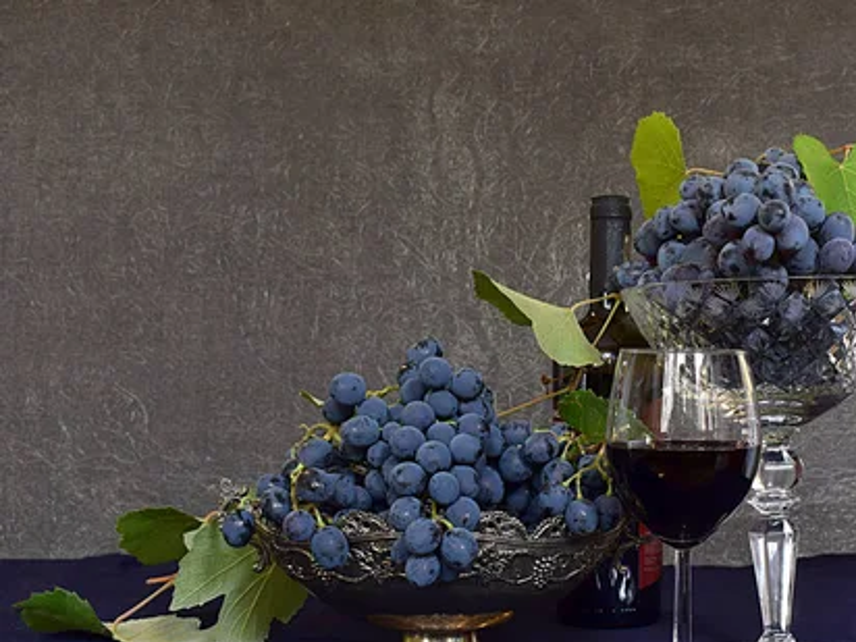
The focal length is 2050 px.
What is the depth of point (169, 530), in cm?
142.1
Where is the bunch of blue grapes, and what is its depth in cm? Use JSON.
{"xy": [424, 472], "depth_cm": 123.7}
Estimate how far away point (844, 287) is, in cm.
128.3
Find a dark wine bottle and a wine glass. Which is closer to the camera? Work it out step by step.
Dark wine bottle: at (613, 333), depth ≈ 147.9 cm
Wine glass: at (682, 491), depth ≈ 117.6 cm
Compare the depths: 117.6 < 147.9
Closer: wine glass
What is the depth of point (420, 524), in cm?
121.8
